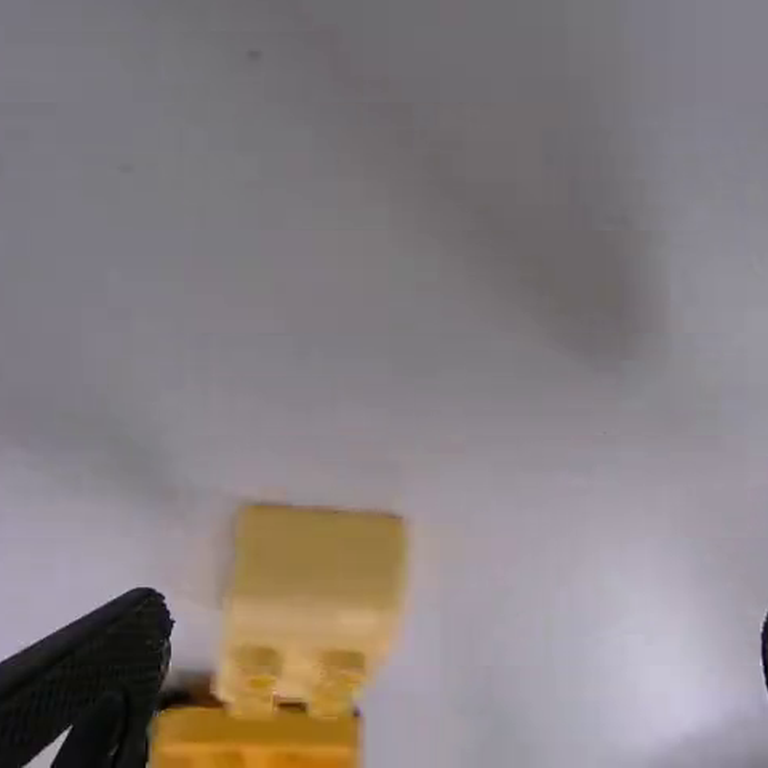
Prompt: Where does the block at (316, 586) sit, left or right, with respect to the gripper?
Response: Left

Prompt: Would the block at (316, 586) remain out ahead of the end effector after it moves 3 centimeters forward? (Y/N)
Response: N

